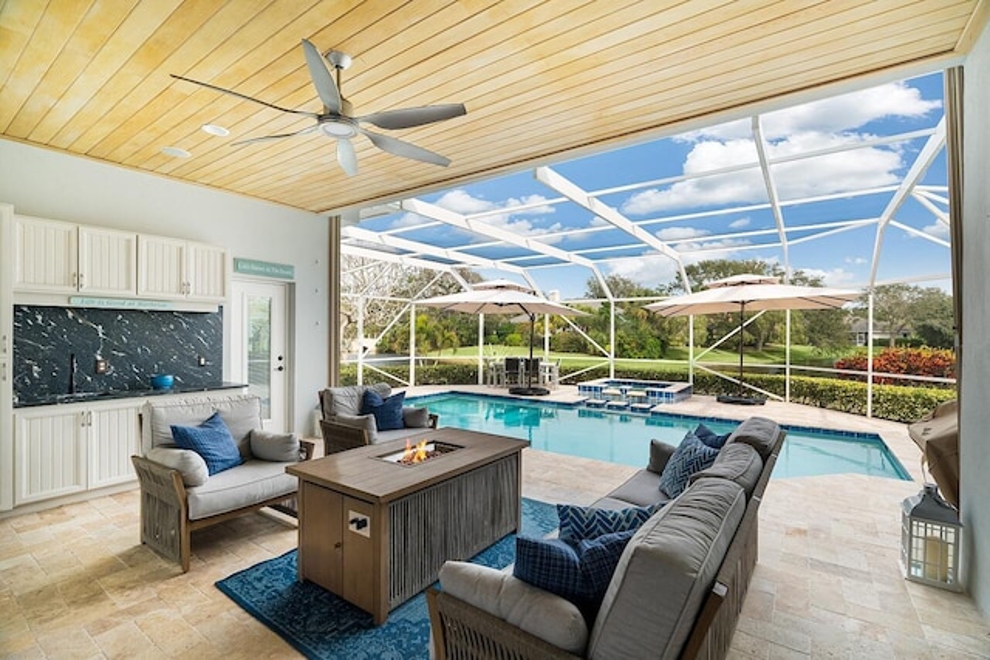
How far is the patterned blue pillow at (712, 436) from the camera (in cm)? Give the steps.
Opposite edges: (694, 431), (726, 441)
Actual size ≈ 22.3 cm
Size in pixels = √((726 − 694)² + (441 − 431)²) = 34 px
Focal length ≈ 470 px
Depth = focal length × actual size ÷ size in pixels = 470 × 22.3 ÷ 34 = 308.3 cm
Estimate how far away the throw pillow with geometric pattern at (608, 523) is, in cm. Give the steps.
Opposite edges: (556, 507), (663, 506)
Actual size ≈ 39.1 cm
Size in pixels = √((663 − 556)² + (507 − 506)²) = 107 px
Depth = focal length × actual size ÷ size in pixels = 470 × 39.1 ÷ 107 = 171.7 cm
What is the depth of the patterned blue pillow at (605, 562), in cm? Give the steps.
Opposite edges: (627, 530), (593, 600)
Actual size ≈ 24.3 cm
Size in pixels = √((627 − 593)² + (600 − 530)²) = 78 px
Depth = focal length × actual size ÷ size in pixels = 470 × 24.3 ÷ 78 = 146.4 cm
